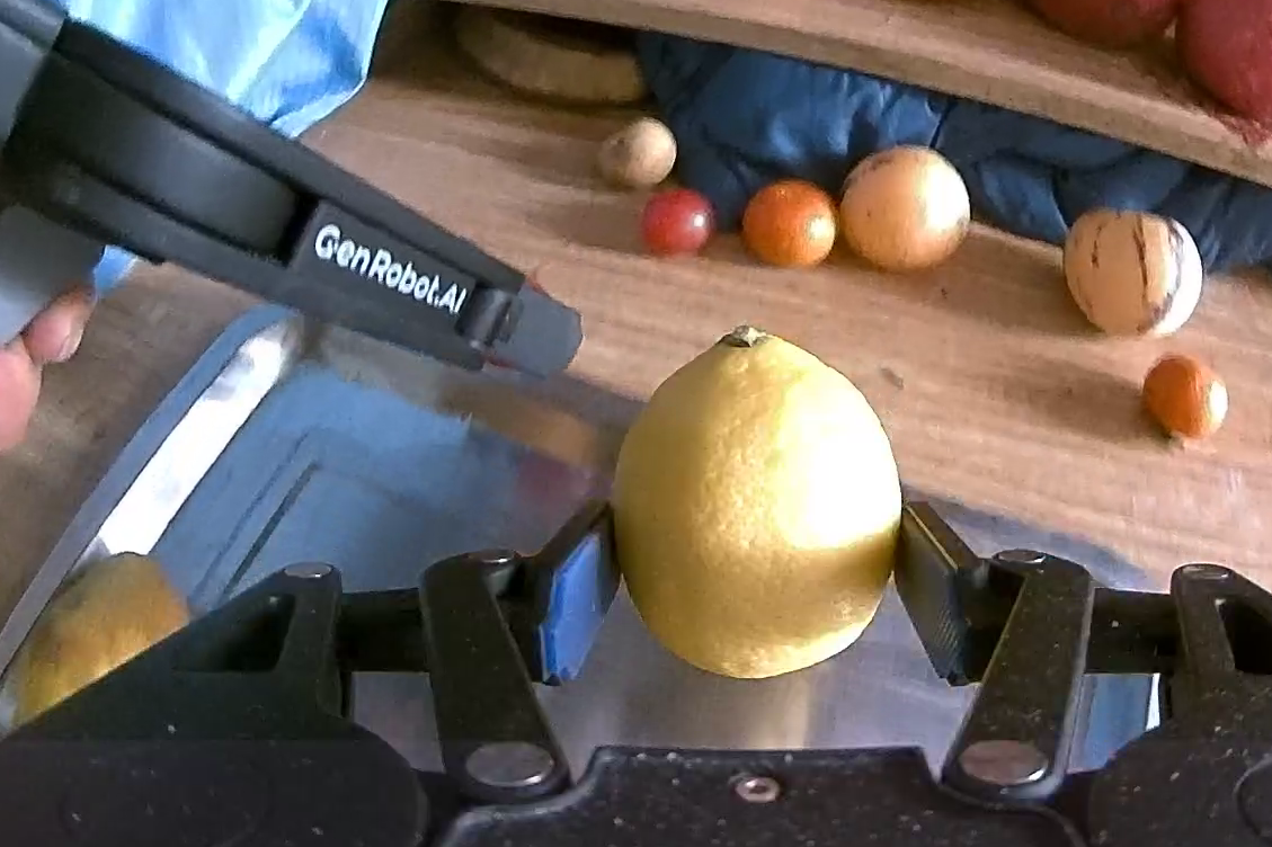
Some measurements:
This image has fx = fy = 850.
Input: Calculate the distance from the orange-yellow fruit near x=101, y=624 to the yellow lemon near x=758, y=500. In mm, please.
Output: 153 millimetres
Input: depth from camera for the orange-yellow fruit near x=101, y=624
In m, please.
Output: 0.137 metres
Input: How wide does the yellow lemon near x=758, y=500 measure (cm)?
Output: 4.8 centimetres
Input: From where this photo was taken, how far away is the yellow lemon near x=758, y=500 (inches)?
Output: 4.7 inches
